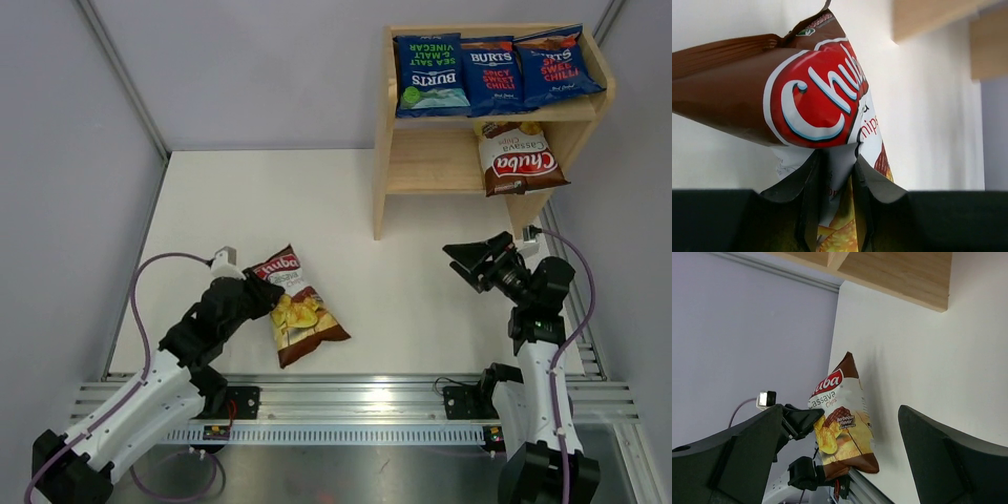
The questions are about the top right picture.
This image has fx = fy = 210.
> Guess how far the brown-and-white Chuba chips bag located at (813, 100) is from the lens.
11.4 cm
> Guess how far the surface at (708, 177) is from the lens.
19.7 cm
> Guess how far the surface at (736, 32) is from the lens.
21.9 cm
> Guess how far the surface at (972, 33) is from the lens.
63.7 cm
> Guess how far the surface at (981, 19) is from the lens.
61.8 cm
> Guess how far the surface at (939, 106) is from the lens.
49.3 cm
